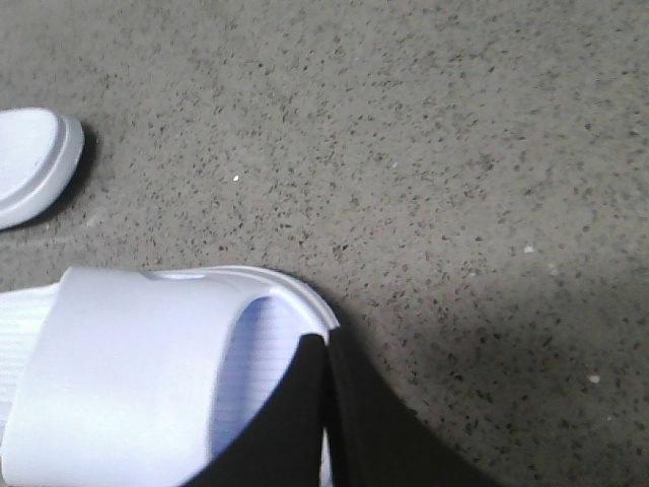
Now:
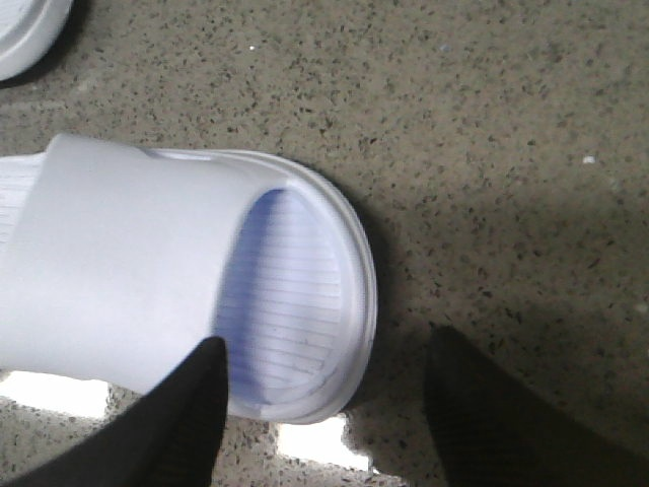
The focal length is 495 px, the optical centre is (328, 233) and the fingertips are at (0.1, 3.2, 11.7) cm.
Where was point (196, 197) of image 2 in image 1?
[191, 311]
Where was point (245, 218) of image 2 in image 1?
[235, 326]
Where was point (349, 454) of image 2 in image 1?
out of view
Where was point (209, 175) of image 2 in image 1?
[202, 291]
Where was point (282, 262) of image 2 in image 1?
[272, 363]
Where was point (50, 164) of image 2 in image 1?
[63, 294]
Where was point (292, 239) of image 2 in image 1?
[279, 342]
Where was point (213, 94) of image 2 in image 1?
[205, 219]
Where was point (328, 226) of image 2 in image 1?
[309, 327]
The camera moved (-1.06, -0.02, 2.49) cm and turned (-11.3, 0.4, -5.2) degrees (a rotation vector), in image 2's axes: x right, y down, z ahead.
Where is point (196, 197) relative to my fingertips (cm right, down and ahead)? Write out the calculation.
Same point in image 1: (191, 311)
Lens distortion: small, but the parallax is too slight for a reliable depth
Depth by eye ≈ 17.3 cm
Right of the camera = (x - centre x) · depth / focal length = (196 - 328) · 17.3 / 495 = -4.6 cm
Down from the camera = (y - centre y) · depth / focal length = (197 - 233) · 17.3 / 495 = -1.3 cm
From the fingertips = (right, down, depth) - fingertips = (-4.6, -1.3, 17.3) - (0.1, 3.2, 11.7) = (-4.7, -4.5, 5.6) cm
Between the fingers? no
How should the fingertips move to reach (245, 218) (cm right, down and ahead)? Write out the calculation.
Same point in image 1: (235, 326)
Lens distortion: small
Without the rotation = (235, 326) rotated by (11.3, -0.4, 5.2) degrees = (229, 219)
Shift in x = 229 - 245 = -16 px
Pixels from centre = 229 - 328 = -99 px
Depth = (focal length · move right - pixels from centre · move ahead) / shift = (495 · (-1.06) - (-99) · 2.49) / (-16) = (-524.7 - (-246.51)) / (-16) = -278.19 / (-16) = 17.4 cm
Right of the camera = (x - centre x) · depth / focal length = (245 - 328) · 17.4 / 495 = -2.9 cm
Down from the camera = (y - centre y) · depth / focal length = (218 - 233) · 17.4 / 495 = -0.5 cm
From the fingertips = (right, down, depth) - fingertips = (-2.9, -0.5, 17.4) - (0.1, 3.2, 11.7) = (-3.0, -3.7, 5.7) cm
Between the fingers? no
